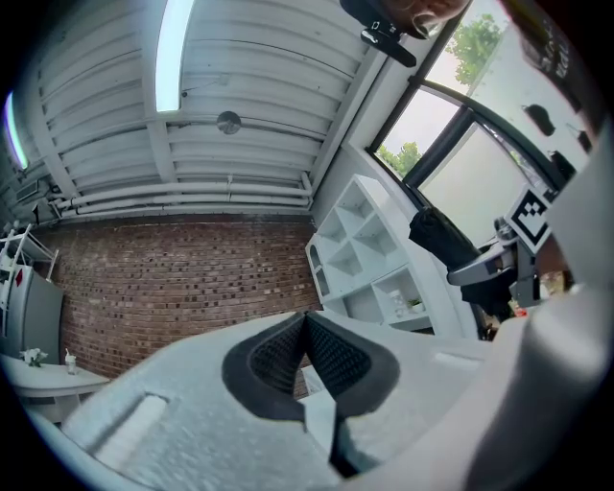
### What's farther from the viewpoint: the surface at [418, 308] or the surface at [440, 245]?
The surface at [418, 308]

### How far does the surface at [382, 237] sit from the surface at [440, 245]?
Approx. 87 cm

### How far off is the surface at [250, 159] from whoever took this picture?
Approx. 150 cm

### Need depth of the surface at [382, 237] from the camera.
Approx. 99 cm

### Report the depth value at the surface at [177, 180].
Approx. 133 cm

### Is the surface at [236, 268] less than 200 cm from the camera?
Yes

